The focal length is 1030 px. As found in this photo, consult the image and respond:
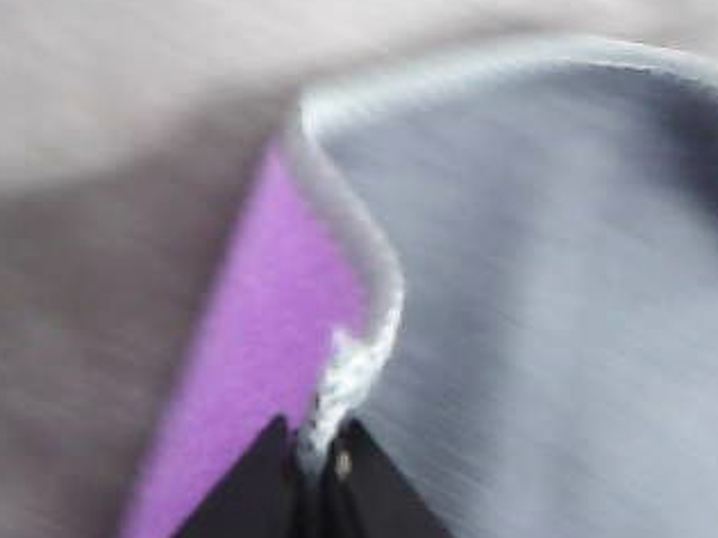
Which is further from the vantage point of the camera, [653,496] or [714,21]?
[714,21]

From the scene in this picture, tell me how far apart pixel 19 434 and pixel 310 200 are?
0.053 meters

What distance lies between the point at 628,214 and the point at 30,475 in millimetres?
155

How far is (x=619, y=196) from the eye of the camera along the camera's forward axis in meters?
0.238

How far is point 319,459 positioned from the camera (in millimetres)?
112

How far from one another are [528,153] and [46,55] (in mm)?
109

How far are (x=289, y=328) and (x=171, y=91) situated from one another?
0.128 ft

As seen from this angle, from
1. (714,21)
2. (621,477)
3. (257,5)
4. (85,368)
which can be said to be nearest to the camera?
(85,368)

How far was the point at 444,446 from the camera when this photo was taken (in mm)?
187

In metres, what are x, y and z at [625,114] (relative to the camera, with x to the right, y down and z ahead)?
(0.062, -0.036, 0.242)

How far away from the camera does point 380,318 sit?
136mm

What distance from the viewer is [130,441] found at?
141mm

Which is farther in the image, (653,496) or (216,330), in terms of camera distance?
(653,496)

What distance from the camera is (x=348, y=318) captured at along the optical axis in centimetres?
14.2

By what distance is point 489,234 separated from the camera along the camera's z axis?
0.201m

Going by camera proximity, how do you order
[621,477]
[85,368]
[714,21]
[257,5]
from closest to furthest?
[85,368], [257,5], [621,477], [714,21]

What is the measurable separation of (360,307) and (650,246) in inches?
4.93

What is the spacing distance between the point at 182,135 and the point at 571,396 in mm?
107

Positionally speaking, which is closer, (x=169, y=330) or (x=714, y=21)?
(x=169, y=330)

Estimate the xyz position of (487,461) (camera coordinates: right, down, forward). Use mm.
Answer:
(24, 36, 196)

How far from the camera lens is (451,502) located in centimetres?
18.7

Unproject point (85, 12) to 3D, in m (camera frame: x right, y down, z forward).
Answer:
(-0.038, -0.035, 0.139)

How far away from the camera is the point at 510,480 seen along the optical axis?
200 mm
